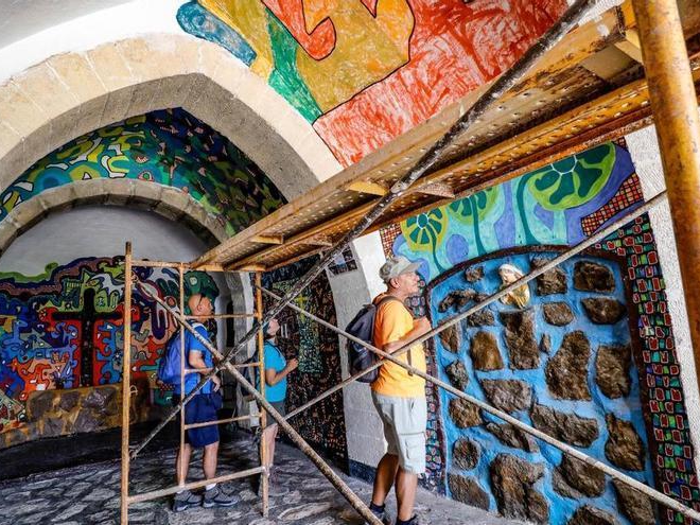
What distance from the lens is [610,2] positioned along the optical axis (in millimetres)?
2440

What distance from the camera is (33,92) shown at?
8.89ft

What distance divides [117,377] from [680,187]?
8.54 meters

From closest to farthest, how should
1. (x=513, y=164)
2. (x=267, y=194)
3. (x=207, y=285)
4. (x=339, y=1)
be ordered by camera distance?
(x=513, y=164), (x=339, y=1), (x=267, y=194), (x=207, y=285)

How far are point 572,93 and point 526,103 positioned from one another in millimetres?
126

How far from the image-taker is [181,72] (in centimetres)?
332

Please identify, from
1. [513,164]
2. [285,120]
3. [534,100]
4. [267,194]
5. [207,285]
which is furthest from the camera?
[207,285]

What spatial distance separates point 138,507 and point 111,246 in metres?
4.88

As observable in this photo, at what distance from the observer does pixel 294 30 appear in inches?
135

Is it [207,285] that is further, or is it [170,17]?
[207,285]

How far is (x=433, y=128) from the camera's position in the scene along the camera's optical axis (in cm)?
140

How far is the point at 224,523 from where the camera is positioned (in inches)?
130

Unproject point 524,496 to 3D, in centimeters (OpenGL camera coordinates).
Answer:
(114, -155, -315)

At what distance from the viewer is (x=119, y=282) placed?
7783 millimetres

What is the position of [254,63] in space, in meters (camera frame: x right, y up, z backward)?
(-0.79, 1.63, -3.67)

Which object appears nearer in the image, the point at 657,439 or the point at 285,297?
the point at 285,297

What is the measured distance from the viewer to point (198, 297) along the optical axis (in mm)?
3706

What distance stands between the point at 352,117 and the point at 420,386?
2168 mm

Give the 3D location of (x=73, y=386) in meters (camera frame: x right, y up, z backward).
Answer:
(-4.66, -2.09, -7.29)

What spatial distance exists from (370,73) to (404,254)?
1446 mm

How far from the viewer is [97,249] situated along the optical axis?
7266mm

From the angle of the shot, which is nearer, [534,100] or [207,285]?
[534,100]

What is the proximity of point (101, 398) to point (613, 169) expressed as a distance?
735cm
